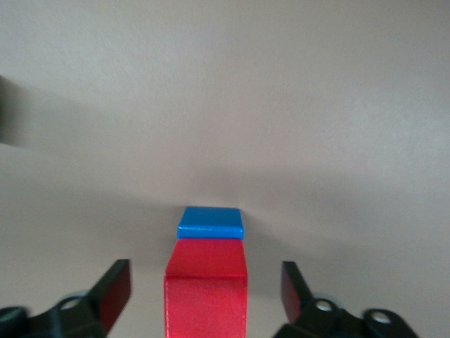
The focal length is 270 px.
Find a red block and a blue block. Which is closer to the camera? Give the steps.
Red block: at (205, 289), depth ~ 14.8 cm
Blue block: at (209, 222), depth ~ 20.9 cm
Comparison: 14.8 < 20.9
Closer: red block
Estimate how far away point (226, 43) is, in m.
0.221
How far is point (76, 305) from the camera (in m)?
0.108
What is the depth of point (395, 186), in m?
0.245
